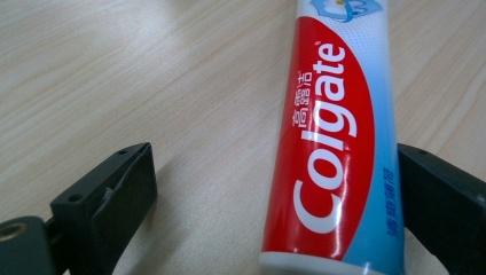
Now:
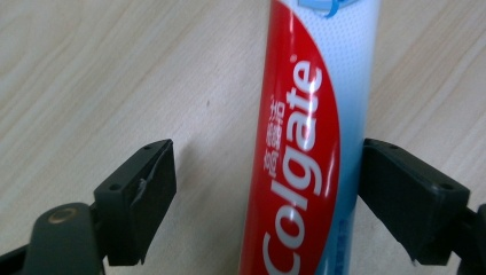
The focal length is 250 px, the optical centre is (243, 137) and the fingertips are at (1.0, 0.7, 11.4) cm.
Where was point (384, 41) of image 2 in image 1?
[396, 66]
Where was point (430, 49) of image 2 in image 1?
[440, 73]
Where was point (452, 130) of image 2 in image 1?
out of view
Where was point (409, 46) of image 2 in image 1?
[420, 70]
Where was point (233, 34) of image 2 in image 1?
[262, 53]
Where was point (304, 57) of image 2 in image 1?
[327, 41]
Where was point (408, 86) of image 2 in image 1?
[427, 99]
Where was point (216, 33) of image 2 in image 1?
[247, 51]
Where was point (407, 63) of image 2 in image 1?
[421, 82]
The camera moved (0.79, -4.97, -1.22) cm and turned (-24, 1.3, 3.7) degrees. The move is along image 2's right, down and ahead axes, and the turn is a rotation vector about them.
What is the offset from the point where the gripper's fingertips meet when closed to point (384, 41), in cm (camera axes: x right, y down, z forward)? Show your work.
In image 1: (396, 66)
Lens distortion: small
With the camera's turn undone = (396, 66) rotated by (24, -1.3, -3.7) degrees = (417, -83)
Disparity in y = -83 - 41 = -124 px
Pixels from centre = -83 - 137 = -220 px
Depth = (focal length * move down - pixels from centre * move ahead) / disparity = (250 * (-4.97) - (-220) * (-1.22)) / (-124) = (-1242.5 - 268.4) / (-124) = -1510.9 / (-124) = 12.2 cm
Right of the camera = (x - centre x) * depth / focal length = (384 - 243) * 12.2 / 250 = 6.9 cm
Down from the camera = (y - centre y) * depth / focal length = (41 - 137) * 12.2 / 250 = -4.7 cm
Offset = (right, down, depth) - fingertips = (6.9, -4.7, 12.2) - (1.0, 0.7, 11.4) = (5.9, -5.4, 0.8) cm
If I closed now, would that point be between the fingertips? no
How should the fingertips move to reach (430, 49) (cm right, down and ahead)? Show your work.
In image 1: (440, 73)
Lens distortion: small
With the camera's turn undone = (440, 73) rotated by (24, -1.3, -3.7) degrees = (469, -75)
Disparity in y = -75 - 49 = -124 px
Pixels from centre = -75 - 137 = -212 px
Depth = (focal length * move down - pixels from centre * move ahead) / disparity = (250 * (-4.97) - (-212) * (-1.22)) / (-124) = (-1242.5 - 258.64) / (-124) = -1501.14 / (-124) = 12.1 cm
Right of the camera ≈ 9.2 cm
Down from the camera ≈ -4.3 cm
Offset = (right, down, depth) - fingertips = (9.2, -4.3, 12.1) - (1.0, 0.7, 11.4) = (8.2, -5.0, 0.7) cm
If I closed now, would that point be between the fingertips? no
